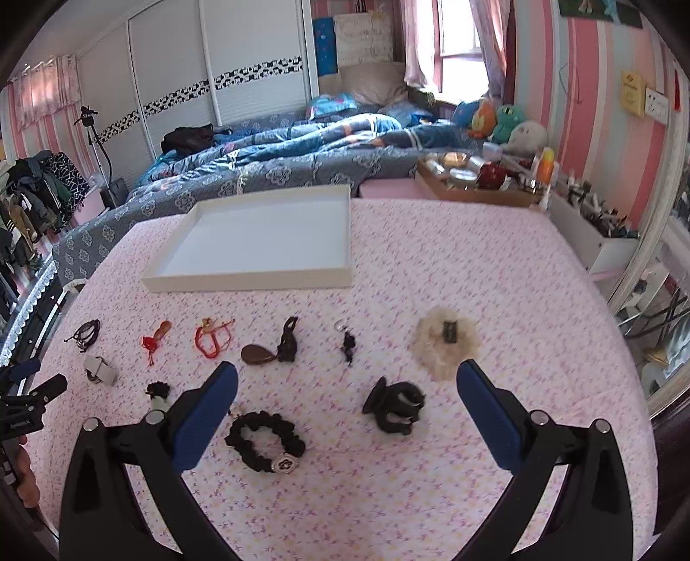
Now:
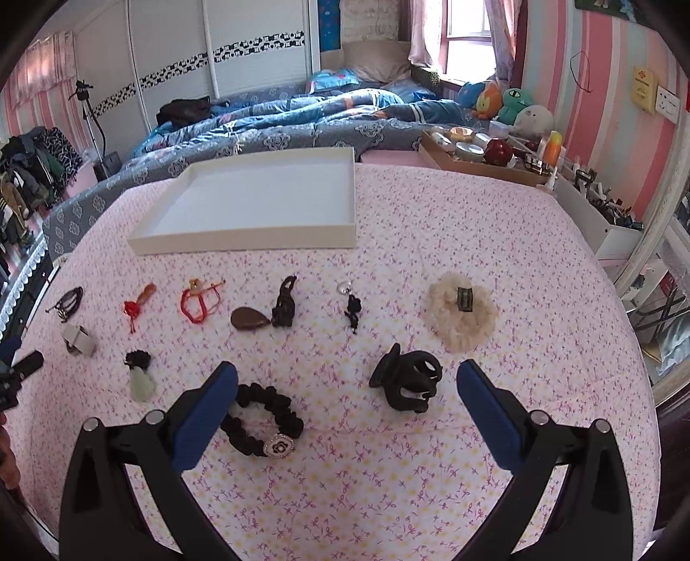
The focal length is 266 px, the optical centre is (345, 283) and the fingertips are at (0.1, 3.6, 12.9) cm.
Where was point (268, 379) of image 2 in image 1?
[275, 408]
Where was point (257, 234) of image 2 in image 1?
[262, 276]
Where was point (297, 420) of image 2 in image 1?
[300, 442]
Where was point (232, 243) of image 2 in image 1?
[239, 284]
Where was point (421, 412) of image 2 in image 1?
[407, 434]
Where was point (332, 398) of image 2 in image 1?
[330, 423]
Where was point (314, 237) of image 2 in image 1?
[313, 278]
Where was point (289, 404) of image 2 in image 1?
[293, 428]
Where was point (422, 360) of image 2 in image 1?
[407, 391]
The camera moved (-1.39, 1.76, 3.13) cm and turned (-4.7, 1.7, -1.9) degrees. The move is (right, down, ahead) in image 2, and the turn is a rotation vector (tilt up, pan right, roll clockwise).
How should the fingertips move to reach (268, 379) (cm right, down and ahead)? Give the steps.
Same point in image 1: (275, 408)
Lens distortion: too large to triangulate
Depth by eye ≈ 20.3 cm
Right of the camera ≈ -6.3 cm
Down from the camera ≈ 7.9 cm
From the fingertips = (right, down, depth) - fingertips = (-6.3, 7.9, 20.3) - (0.1, 3.6, 12.9) = (-6.4, 4.3, 7.4) cm
If I closed now, would that point be between the fingertips? no
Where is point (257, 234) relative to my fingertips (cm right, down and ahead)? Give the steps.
Same point in image 1: (262, 276)
Lens distortion: too large to triangulate
Depth by eye ≈ 28.5 cm
Right of the camera ≈ -9.9 cm
Down from the camera ≈ -5.5 cm
From the fingertips = (right, down, depth) - fingertips = (-9.9, -5.5, 28.5) - (0.1, 3.6, 12.9) = (-10.0, -9.1, 15.6) cm
If I closed now, would that point be between the fingertips? no
